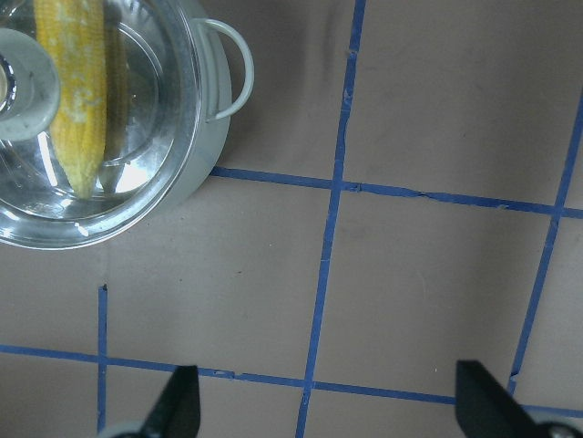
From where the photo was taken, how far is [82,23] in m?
0.334

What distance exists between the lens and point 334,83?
42.4 cm

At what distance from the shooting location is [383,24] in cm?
41.1

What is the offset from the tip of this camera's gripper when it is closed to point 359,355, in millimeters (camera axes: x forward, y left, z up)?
(327, -64, -99)

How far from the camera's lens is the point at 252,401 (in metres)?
0.503

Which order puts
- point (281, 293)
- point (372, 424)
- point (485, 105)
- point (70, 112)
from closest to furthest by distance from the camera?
point (70, 112) → point (485, 105) → point (281, 293) → point (372, 424)

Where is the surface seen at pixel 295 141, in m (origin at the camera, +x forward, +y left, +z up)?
(0.438, -0.002, 0.080)

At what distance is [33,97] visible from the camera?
10.52 inches

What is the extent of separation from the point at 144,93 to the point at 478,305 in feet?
1.348

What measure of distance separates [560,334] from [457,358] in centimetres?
11.7

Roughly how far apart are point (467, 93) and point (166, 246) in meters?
0.353

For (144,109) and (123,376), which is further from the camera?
(123,376)

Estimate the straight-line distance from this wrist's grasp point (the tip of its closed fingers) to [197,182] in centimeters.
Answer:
26.3

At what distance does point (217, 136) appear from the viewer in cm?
36.7

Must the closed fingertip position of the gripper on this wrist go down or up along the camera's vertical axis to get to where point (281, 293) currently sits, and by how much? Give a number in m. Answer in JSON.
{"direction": "down", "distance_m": 0.025}

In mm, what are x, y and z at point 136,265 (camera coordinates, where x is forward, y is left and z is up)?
(472, 175, -52)

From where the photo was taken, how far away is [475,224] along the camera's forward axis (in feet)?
1.479

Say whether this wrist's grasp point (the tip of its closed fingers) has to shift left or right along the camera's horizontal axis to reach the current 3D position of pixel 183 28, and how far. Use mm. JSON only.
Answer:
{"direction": "left", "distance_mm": 89}

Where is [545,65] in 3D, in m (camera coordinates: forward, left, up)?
(0.415, -0.248, 0.151)

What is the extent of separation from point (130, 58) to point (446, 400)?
49.7 cm

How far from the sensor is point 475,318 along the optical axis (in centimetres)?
47.4

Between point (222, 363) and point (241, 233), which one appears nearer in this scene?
point (241, 233)

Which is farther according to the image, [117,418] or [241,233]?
[117,418]

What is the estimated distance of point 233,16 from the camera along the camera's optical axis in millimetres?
413

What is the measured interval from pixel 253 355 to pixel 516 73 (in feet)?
1.340

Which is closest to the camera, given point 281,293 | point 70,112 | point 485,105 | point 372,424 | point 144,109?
point 70,112

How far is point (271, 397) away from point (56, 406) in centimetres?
26.2
